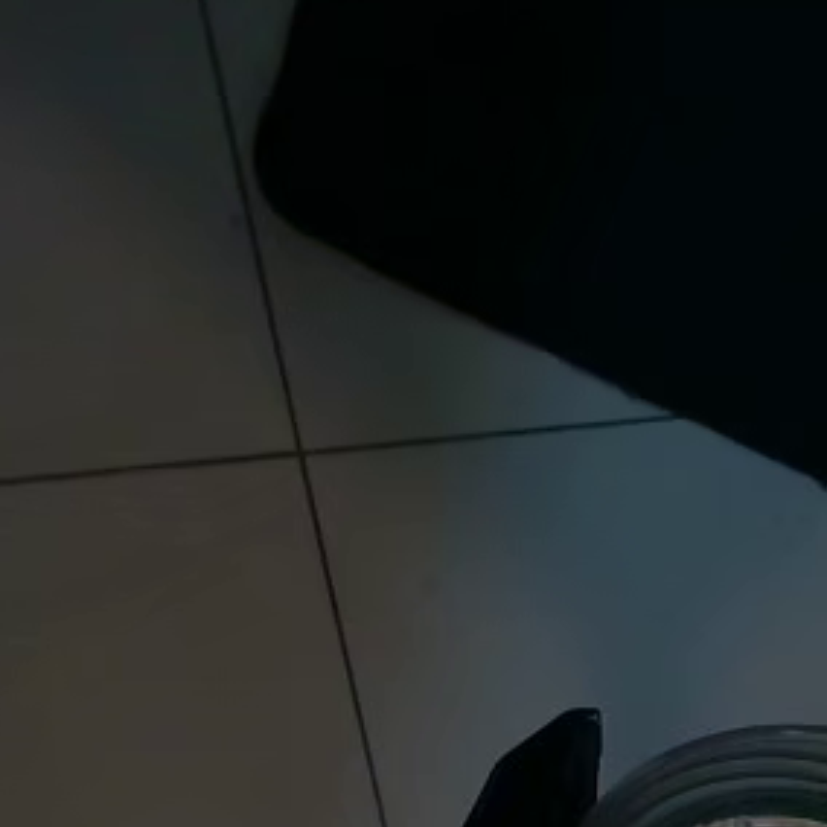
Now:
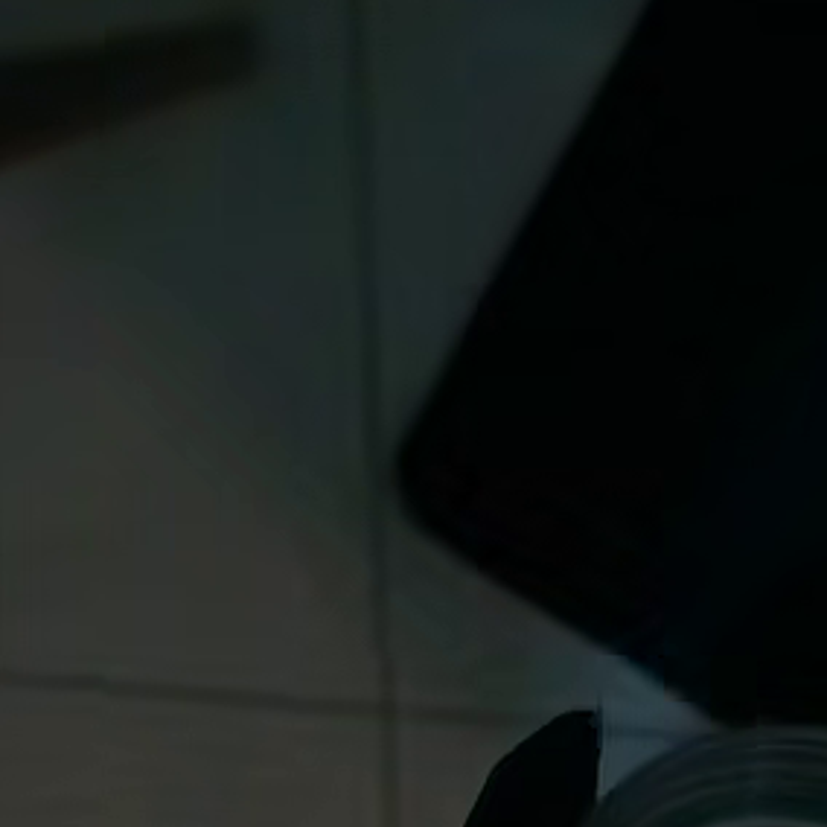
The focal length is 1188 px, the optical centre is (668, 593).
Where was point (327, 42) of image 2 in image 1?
out of view
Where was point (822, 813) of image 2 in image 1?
moved
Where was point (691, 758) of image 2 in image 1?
on the gripper
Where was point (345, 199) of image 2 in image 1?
out of view
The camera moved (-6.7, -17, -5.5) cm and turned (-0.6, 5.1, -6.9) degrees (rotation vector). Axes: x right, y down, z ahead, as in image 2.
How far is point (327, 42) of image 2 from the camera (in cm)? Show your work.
Same point in image 1: out of view, so can't triangulate
Depth by eye ≈ 51.9 cm
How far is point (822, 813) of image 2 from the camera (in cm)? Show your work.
Same point in image 1: it moved, so can't triangulate
Depth by eye ≈ 8.6 cm
